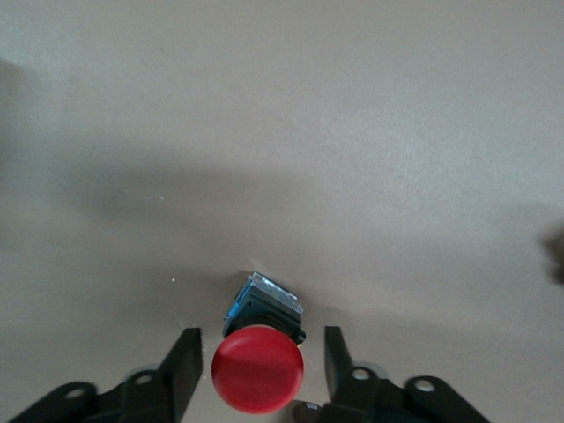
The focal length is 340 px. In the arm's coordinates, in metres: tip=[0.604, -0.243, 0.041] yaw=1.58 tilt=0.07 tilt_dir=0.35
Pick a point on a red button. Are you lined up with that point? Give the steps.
Red button: at (258, 369)
Going straight down, the gripper lands at: (263, 344)
Error right in the picture ≈ -0.001 m
Error up in the picture ≈ 0.004 m
Picture right, in the arm's axes = (cos(yaw), sin(yaw)) = (cos(1.58), sin(1.58)) = (-0.009, 1.000)
Picture up, in the arm's axes = (-sin(yaw), cos(yaw)) = (-1.000, -0.009)
Move = error right · picture right + error up · picture up = -0.001 · (-0.009, 1.000) + 0.004 · (-1.000, -0.009) = (-0.004, -0.001) m
Target = tip + move = (0.604, -0.243) + (-0.004, -0.001) = (0.600, -0.244) m
Distance to move = √((-0.004)² + (-0.001)²) = 0.004 m
Lined up (within 0.02 m)? 0.004 < 0.02, so yes
